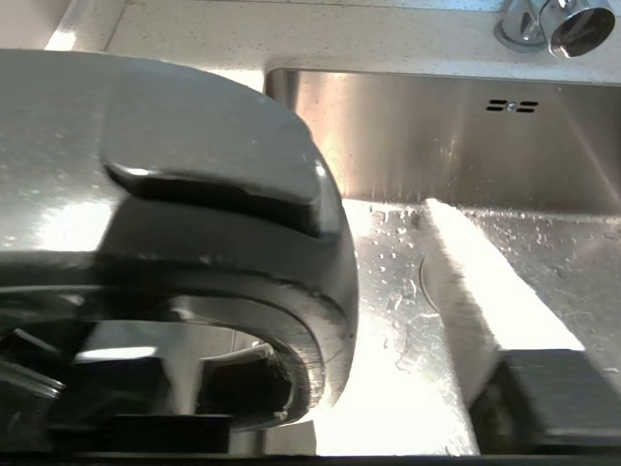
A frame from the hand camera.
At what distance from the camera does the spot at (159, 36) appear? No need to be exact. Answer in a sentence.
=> The depth of the spot at (159, 36) is 41 cm.
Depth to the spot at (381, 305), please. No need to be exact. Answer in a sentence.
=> The z-distance from the camera to the spot at (381, 305) is 52 cm.
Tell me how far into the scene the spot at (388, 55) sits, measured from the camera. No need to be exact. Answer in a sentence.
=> The camera sees the spot at (388, 55) at a depth of 40 cm.
